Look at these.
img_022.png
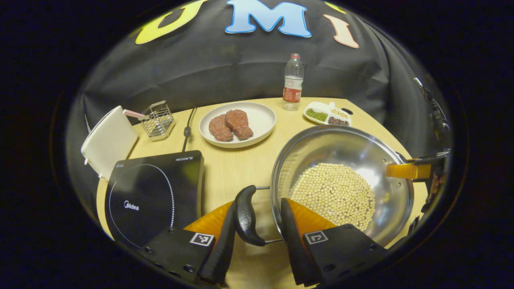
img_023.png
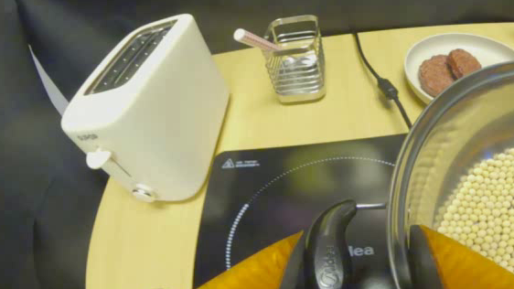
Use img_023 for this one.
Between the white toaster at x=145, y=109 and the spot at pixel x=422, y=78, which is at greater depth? the spot at pixel x=422, y=78
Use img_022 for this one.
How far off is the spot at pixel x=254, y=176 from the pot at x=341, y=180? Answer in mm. about 175 mm
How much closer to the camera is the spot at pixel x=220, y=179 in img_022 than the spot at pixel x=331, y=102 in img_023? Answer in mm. 185 mm
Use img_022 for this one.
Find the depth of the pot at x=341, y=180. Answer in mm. about 203 mm
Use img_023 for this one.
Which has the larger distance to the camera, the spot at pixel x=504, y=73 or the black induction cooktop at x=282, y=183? the black induction cooktop at x=282, y=183
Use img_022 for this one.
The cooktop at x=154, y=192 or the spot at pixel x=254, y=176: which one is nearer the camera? the cooktop at x=154, y=192
